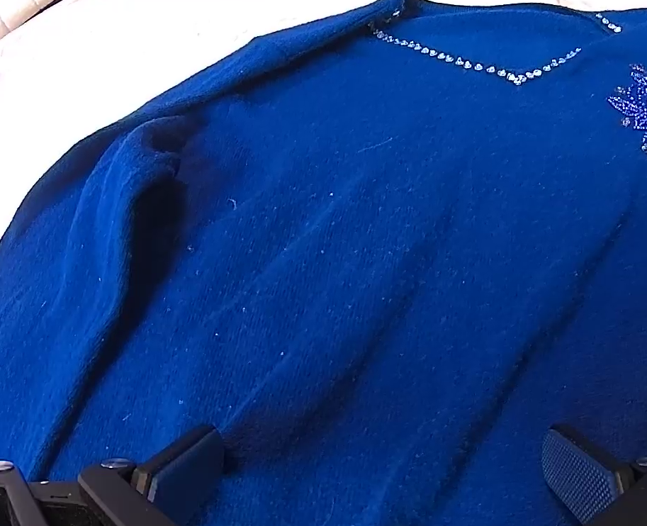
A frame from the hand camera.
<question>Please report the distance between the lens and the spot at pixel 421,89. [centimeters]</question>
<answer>29 centimeters.</answer>
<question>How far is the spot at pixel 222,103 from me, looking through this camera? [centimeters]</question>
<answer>31 centimeters.</answer>
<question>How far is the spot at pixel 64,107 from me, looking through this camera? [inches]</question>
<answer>15 inches.</answer>
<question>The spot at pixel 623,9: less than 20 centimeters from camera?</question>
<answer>No.</answer>
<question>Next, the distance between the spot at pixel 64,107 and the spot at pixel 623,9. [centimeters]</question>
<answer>47 centimeters.</answer>
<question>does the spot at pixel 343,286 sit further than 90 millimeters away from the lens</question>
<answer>Yes.</answer>
